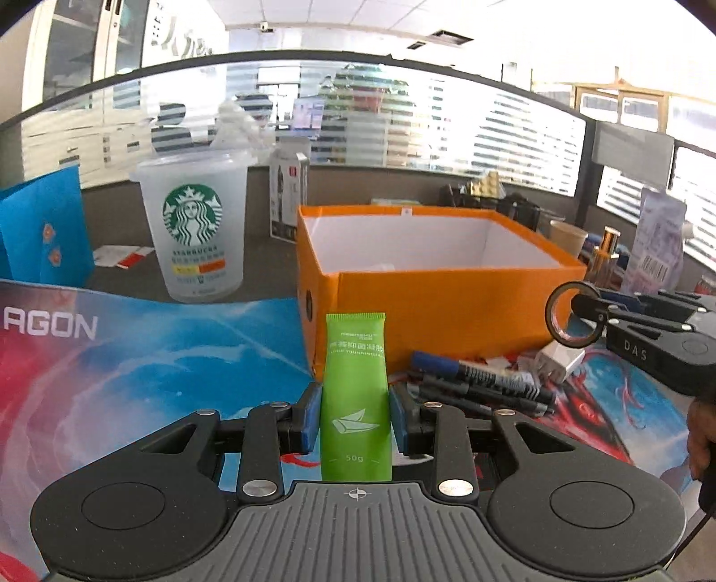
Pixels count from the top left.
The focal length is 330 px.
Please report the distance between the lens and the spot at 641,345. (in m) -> 0.141 metres from the camera.
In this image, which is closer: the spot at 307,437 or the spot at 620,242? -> The spot at 307,437 is nearer.
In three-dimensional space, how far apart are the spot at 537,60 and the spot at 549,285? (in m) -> Best guess: 5.654 metres.
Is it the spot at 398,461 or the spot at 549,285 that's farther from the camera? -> It's the spot at 549,285.
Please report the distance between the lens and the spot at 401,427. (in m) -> Roughly 0.099 metres.
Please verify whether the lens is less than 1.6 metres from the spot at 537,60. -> No.
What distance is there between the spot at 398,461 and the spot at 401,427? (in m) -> 0.135 metres
